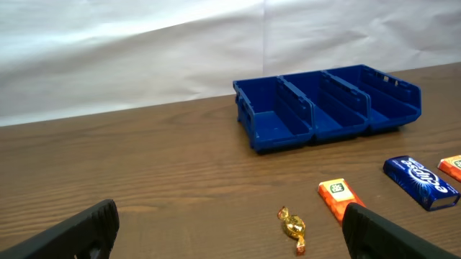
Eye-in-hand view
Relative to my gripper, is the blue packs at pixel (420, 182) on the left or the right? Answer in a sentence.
I'd say right.
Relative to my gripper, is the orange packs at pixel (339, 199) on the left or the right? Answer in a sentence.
I'd say right.
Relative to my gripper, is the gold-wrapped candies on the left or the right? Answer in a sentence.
I'd say right.
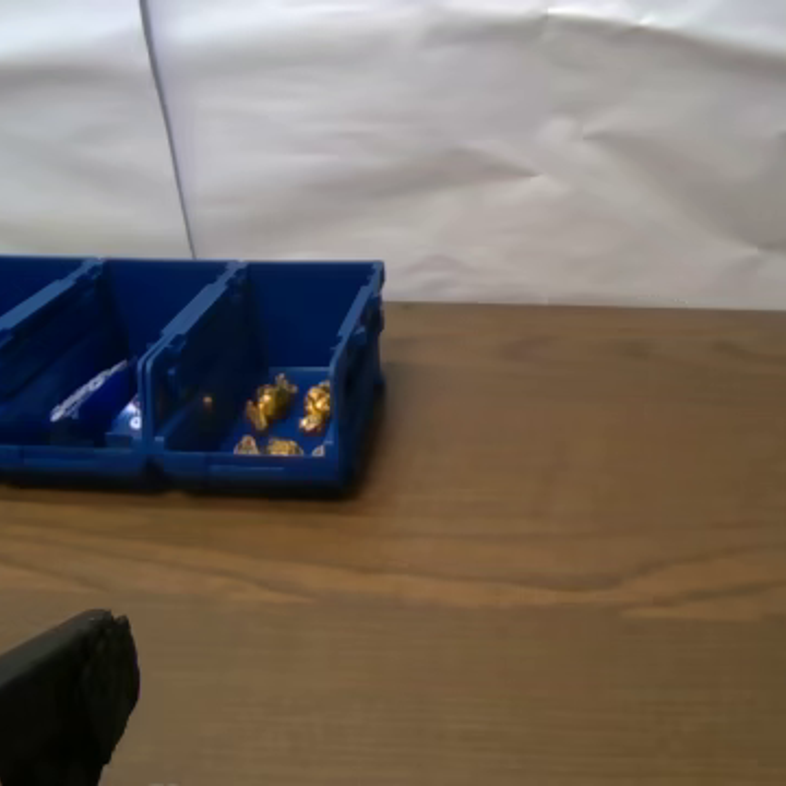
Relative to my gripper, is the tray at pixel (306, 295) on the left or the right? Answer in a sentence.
I'd say left.
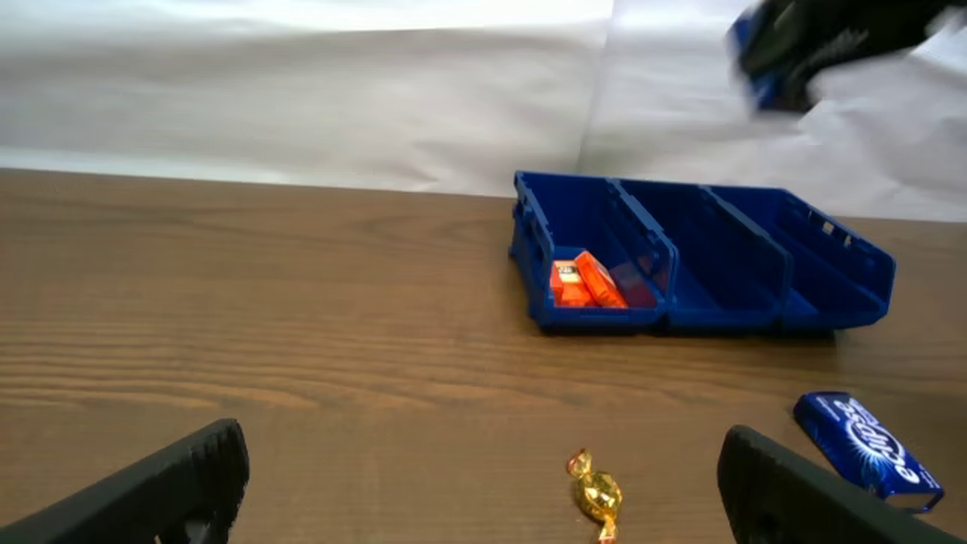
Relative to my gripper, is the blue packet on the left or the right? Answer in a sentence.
I'd say right.
